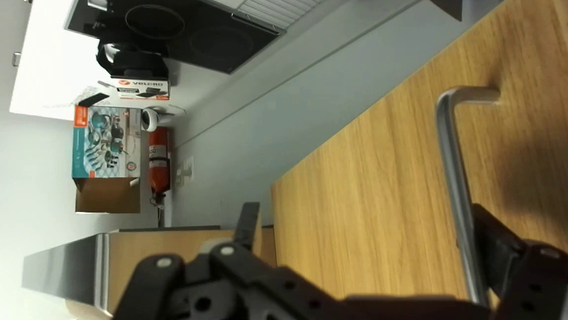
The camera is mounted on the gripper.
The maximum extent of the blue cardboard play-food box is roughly 0.42 meters.
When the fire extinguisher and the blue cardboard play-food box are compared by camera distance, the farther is the fire extinguisher.
